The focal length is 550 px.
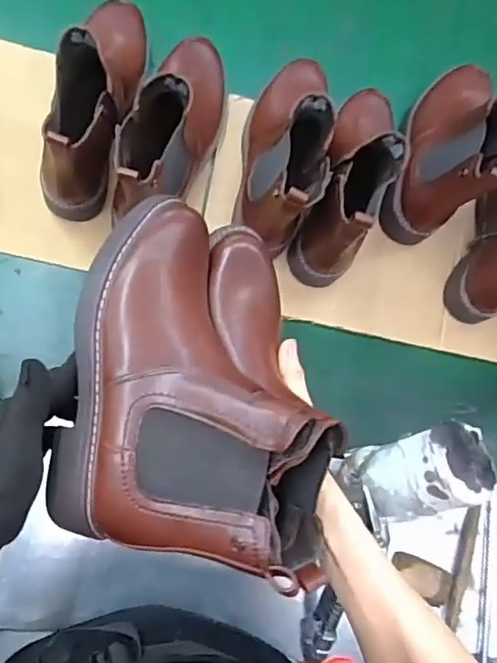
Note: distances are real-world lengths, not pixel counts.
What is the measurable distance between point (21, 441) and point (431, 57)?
2.684 feet

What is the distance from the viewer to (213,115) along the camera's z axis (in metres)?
0.68

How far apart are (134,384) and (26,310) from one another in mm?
352

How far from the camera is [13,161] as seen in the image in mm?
656

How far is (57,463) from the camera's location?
337 millimetres

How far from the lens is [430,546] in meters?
0.64

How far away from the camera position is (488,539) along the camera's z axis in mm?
656

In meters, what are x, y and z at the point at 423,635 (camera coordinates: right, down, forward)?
(0.119, 0.208, 0.364)

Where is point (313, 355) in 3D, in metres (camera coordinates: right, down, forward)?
(0.078, 0.033, 0.698)

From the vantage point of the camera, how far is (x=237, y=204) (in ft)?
2.21

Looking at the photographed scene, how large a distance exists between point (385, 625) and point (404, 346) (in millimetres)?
405

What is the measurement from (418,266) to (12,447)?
1.899 ft

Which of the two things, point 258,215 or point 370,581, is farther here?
point 258,215

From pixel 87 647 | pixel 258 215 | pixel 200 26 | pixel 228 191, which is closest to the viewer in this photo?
pixel 87 647

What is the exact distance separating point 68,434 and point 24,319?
33.9cm

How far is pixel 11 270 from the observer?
0.62 metres

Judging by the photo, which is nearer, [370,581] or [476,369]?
[370,581]

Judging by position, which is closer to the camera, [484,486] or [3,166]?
[484,486]

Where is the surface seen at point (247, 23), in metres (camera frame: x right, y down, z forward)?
(-0.007, -0.417, 0.823)

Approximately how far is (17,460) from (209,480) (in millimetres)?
115

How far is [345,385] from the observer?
2.314ft

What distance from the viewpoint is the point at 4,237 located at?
0.63 meters

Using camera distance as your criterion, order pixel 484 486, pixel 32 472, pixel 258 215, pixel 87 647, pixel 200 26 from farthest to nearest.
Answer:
pixel 200 26 > pixel 258 215 > pixel 484 486 > pixel 87 647 > pixel 32 472
